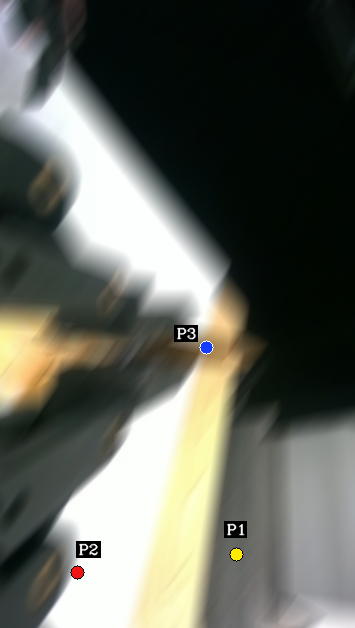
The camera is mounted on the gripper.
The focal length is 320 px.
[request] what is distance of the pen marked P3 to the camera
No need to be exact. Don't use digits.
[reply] ninety-four millimetres
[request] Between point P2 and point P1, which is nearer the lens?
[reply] point P2
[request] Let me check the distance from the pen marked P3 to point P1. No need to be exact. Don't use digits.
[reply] one thousand five hundred thirteen millimetres
